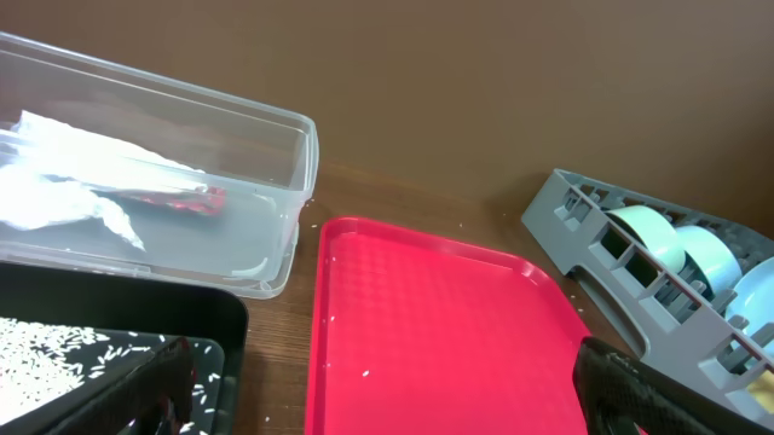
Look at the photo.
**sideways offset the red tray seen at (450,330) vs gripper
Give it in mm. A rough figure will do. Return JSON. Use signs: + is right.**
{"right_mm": 60}

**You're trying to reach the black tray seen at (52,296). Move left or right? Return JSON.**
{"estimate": "left"}

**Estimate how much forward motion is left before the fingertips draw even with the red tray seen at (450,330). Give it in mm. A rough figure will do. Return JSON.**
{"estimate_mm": 218}

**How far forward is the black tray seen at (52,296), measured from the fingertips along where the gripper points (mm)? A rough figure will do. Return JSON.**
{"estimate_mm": 126}

